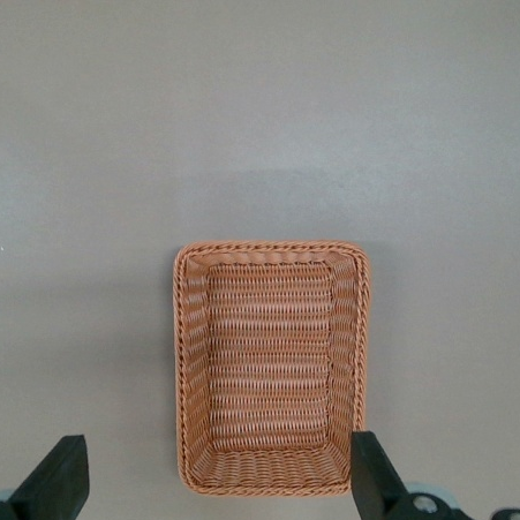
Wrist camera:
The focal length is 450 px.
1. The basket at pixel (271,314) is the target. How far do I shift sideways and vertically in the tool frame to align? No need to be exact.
0.04 m to the right, 0.04 m down
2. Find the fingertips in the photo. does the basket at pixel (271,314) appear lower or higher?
higher
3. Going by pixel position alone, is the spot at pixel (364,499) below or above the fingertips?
below
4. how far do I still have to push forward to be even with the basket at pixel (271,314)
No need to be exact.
0.44 m
